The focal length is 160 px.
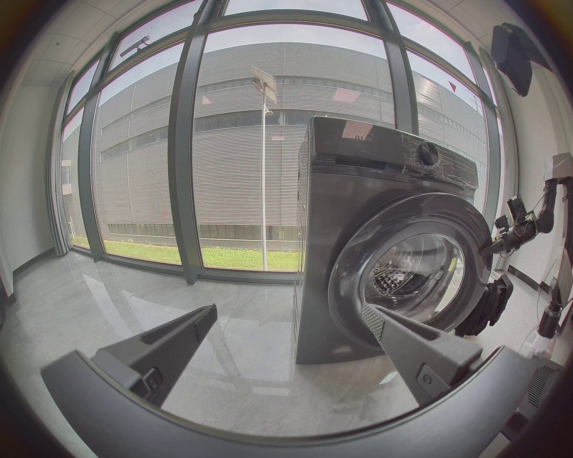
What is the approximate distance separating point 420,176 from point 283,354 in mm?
804

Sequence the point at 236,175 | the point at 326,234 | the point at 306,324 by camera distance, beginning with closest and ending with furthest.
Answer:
the point at 326,234
the point at 306,324
the point at 236,175

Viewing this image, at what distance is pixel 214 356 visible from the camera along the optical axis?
1.707ft

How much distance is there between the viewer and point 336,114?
0.812 metres

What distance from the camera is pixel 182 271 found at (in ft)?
3.526

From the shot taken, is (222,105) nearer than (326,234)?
No

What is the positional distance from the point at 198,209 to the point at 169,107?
817 millimetres

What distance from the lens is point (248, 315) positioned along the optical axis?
0.788 meters

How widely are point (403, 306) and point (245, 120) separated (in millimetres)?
1224

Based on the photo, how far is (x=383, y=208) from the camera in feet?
0.952

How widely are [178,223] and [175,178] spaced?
0.279 meters

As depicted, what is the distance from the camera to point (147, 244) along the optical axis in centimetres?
108.7

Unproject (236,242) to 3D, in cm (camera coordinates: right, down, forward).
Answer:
(-35.1, 10.0, 107.3)

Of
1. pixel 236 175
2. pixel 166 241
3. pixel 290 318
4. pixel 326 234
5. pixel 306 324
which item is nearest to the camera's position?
pixel 326 234

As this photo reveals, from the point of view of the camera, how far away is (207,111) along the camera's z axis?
81.5 centimetres

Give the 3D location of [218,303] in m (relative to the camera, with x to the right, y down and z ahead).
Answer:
(-0.420, 0.466, 0.857)

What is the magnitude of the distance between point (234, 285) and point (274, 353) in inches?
23.24

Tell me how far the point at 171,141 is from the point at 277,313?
119.9 cm

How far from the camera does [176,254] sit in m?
1.105

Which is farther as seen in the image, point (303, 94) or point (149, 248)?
point (149, 248)

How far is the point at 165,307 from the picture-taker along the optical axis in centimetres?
74.8

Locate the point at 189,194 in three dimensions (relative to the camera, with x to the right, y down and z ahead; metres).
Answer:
(-0.657, -0.235, 0.937)

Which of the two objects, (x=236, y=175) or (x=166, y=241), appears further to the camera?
(x=166, y=241)
